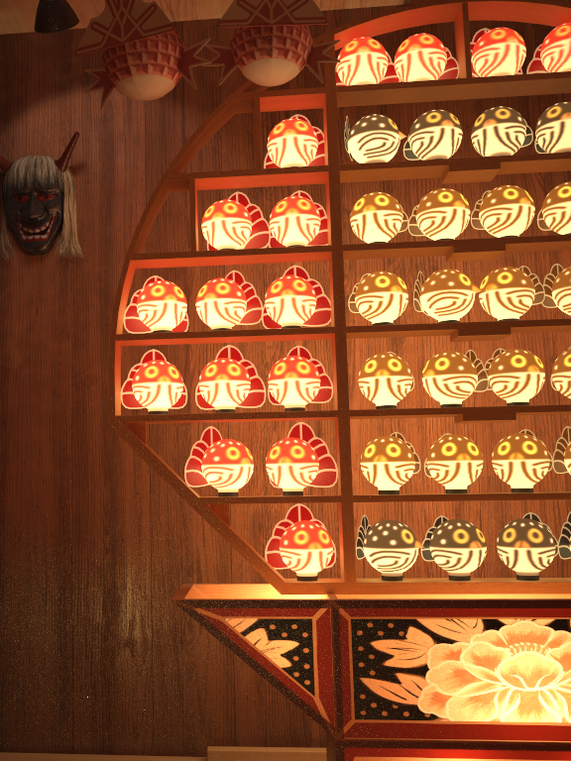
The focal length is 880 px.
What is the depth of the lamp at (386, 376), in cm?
231.9
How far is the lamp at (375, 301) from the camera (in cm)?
234.1
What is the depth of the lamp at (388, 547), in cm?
227.2
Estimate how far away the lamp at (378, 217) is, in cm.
237.3
